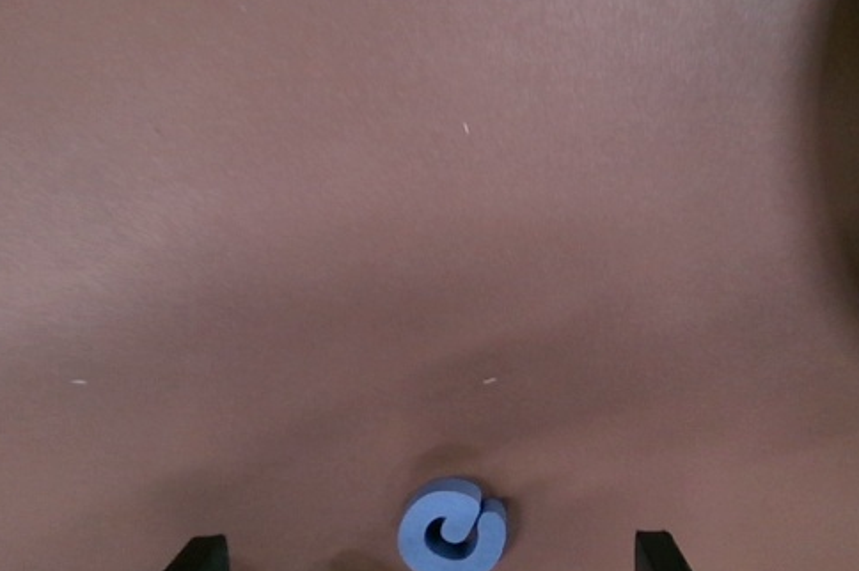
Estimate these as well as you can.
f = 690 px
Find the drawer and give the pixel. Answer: I don't see the drawer anywhere in the frame.
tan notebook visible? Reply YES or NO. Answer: NO
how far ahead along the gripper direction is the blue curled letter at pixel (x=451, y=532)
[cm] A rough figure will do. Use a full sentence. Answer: Along where the gripper points, the separation between its tips and the blue curled letter at pixel (x=451, y=532) is 4 centimeters.
